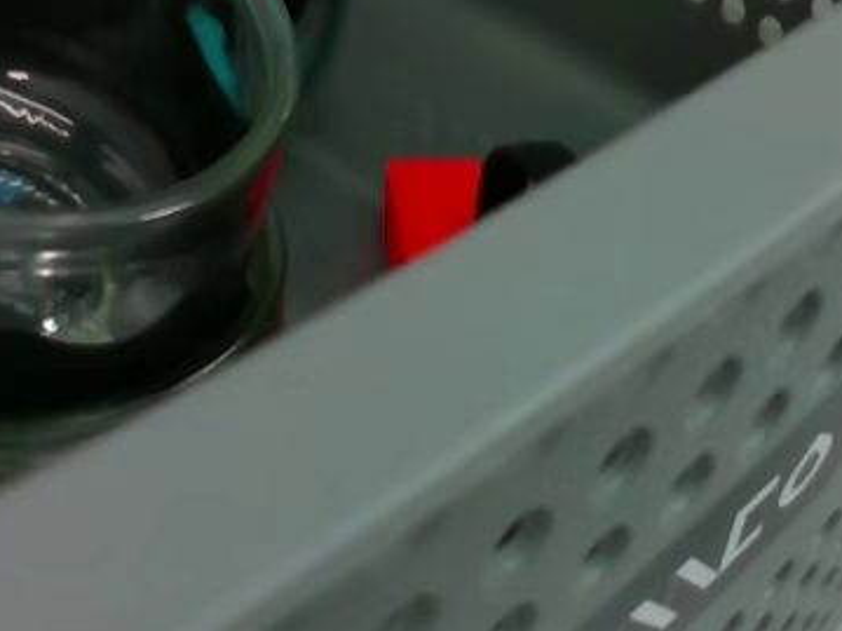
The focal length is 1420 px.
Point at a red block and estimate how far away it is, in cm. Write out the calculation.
Position in the image: (432, 191)
Edge pixels: (385, 212), (477, 212)
Size in pixels = 477 − 385 = 92 px
True size ≈ 1.8 cm
Depth = focal length × true size / size in pixels = 1420 × 1.8 / 92 = 27.8 cm
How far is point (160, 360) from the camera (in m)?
0.194
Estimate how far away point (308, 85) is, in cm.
31.1
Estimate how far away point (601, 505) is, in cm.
9.7
